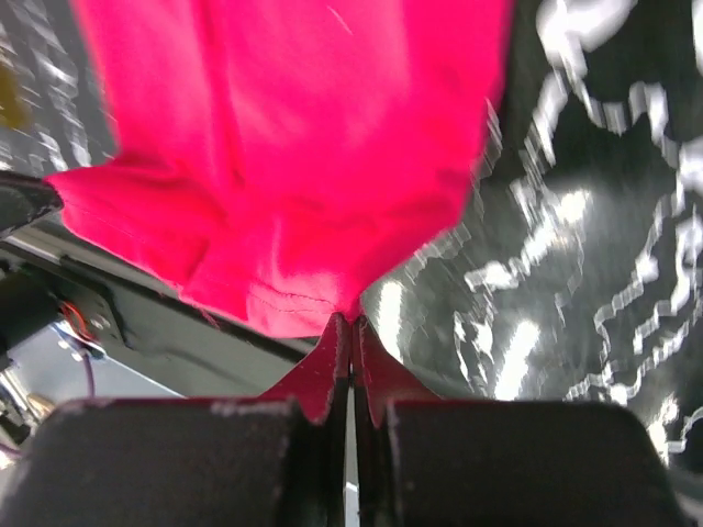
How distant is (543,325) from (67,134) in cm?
32.3

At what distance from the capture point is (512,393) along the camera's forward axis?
230 mm

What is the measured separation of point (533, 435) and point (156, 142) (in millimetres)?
260

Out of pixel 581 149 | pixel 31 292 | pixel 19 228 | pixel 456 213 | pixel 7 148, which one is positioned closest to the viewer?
pixel 581 149

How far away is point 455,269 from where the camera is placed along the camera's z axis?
20.6 cm

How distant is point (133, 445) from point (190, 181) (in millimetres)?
228

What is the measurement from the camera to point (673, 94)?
0.439 ft

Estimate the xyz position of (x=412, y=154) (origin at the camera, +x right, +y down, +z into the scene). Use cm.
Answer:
(2.3, -4.7, 17.9)

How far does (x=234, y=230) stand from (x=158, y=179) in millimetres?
56

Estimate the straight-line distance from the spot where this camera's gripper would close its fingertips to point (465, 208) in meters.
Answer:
0.077

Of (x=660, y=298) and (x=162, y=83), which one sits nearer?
(x=660, y=298)

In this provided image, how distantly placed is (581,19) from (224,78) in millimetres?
152

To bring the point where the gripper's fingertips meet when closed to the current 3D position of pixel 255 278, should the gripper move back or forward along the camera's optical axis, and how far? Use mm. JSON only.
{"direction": "forward", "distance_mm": 52}

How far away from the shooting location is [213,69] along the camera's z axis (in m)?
0.203

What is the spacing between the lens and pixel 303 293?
6.98 inches

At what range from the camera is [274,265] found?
19.5 cm

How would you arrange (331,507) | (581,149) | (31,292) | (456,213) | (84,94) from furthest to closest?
(31,292) > (84,94) > (456,213) > (581,149) > (331,507)

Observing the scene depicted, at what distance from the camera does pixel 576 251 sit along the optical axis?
0.174 metres

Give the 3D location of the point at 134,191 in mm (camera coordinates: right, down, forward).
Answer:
(-118, -41, 228)

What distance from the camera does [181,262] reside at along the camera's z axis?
0.724 ft

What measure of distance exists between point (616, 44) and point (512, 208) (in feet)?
0.214

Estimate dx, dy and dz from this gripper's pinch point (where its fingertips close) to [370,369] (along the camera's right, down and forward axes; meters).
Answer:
(0.005, 0.003, -0.055)

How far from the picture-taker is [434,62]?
15.8 cm

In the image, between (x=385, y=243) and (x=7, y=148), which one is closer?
(x=385, y=243)

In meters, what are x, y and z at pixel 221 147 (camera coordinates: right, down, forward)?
(-0.069, -0.062, 0.220)

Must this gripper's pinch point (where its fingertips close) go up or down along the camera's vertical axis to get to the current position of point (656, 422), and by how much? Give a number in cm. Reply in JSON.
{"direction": "down", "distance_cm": 5.2}

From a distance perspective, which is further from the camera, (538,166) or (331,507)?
(538,166)
